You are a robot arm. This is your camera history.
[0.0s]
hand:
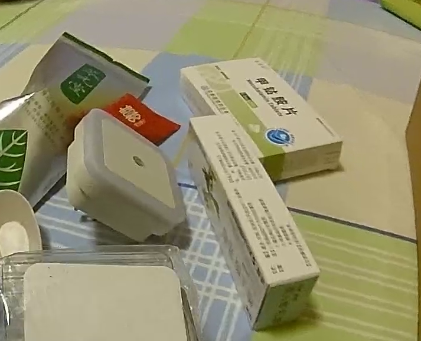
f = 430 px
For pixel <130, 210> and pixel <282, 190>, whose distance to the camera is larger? pixel <282, 190>
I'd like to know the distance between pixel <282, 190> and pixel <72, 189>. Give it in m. 0.132 m
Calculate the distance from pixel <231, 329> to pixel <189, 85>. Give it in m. 0.191 m
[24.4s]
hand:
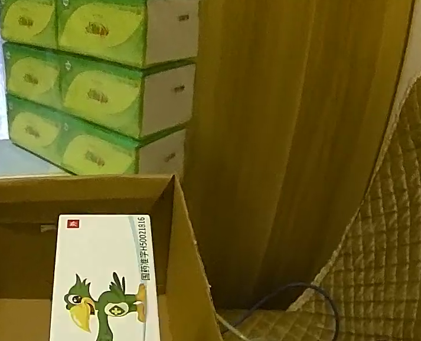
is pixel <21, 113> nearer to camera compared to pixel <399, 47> yes
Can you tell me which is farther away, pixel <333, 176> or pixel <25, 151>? pixel <333, 176>
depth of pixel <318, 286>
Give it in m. 0.839 m
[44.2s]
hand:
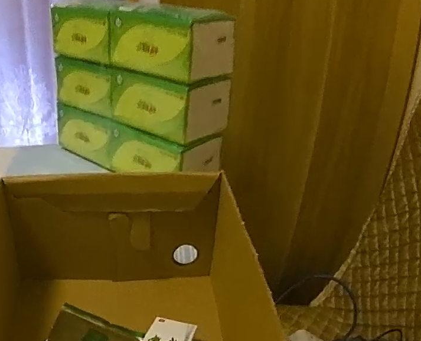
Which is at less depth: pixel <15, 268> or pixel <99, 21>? pixel <15, 268>
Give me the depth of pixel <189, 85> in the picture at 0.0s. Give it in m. 0.331 m
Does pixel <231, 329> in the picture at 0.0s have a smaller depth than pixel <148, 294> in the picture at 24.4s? no
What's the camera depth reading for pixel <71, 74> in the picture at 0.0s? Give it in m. 0.297 m
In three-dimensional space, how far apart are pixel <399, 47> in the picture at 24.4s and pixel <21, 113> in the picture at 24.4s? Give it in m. 0.642 m
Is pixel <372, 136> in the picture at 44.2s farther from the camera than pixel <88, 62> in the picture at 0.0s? yes
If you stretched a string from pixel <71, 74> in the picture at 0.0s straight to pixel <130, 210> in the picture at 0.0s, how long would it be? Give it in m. 0.133 m
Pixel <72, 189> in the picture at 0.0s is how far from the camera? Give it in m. 0.211 m
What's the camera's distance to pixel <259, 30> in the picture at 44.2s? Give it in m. 0.715 m
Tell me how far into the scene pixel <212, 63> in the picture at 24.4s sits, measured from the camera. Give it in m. 0.667 m
